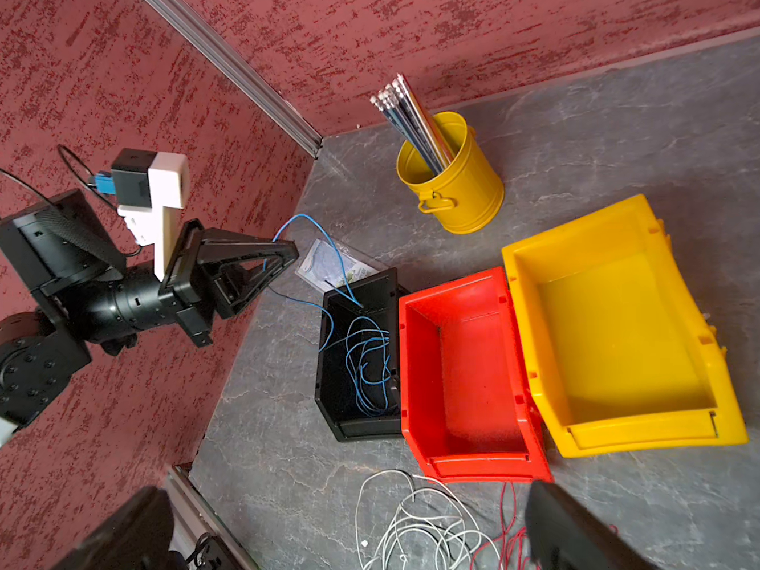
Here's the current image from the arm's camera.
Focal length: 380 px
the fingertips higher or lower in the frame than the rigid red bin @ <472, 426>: lower
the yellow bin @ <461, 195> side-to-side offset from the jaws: right: 13.8 centimetres
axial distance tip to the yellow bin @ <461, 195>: 39.4 centimetres
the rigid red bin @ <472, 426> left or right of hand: right
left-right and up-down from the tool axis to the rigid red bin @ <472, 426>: right: 13.9 centimetres, down: 22.1 centimetres
